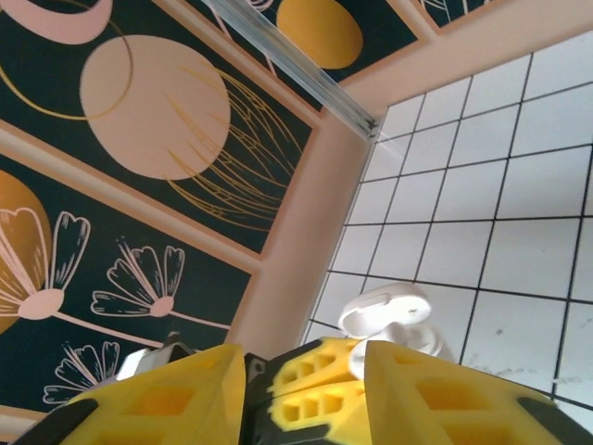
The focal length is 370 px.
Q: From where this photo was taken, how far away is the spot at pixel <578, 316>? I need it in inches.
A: 14.7
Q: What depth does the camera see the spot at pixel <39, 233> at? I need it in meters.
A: 0.529
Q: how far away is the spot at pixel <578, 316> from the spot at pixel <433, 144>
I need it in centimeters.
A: 37.6
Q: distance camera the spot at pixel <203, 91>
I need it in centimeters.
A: 67.8
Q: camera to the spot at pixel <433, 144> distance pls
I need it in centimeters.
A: 65.8
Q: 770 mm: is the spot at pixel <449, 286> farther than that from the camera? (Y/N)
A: N
